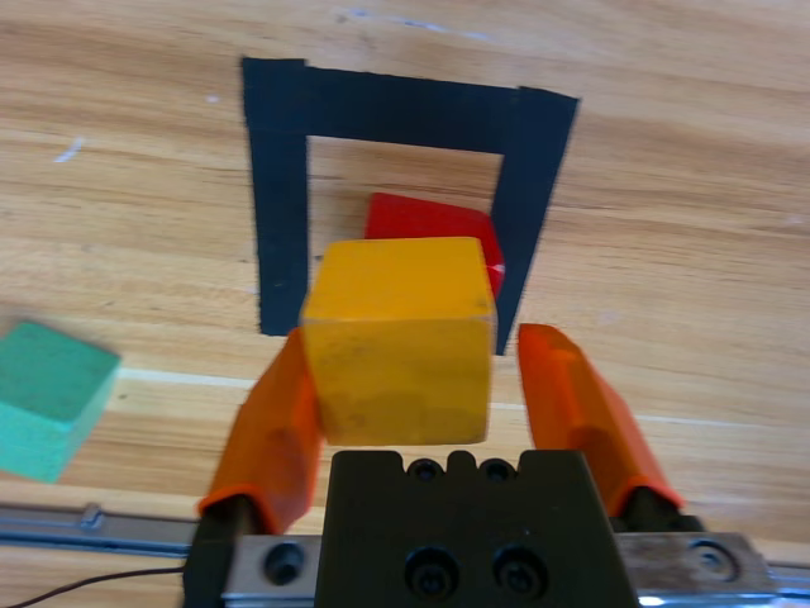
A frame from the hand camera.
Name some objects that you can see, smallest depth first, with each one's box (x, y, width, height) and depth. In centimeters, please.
- red cube: [364, 193, 141, 103], 15.9 cm
- green cube: [0, 322, 120, 161], 18.9 cm

